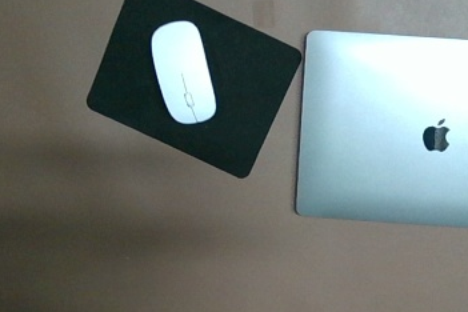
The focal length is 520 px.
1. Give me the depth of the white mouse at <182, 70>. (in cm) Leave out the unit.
56.5
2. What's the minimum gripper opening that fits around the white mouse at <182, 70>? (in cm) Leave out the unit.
5.6
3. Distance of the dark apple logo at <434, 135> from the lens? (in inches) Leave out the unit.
23.0
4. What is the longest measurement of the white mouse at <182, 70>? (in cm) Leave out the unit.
11.1
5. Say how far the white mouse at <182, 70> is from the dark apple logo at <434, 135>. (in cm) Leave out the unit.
29.0
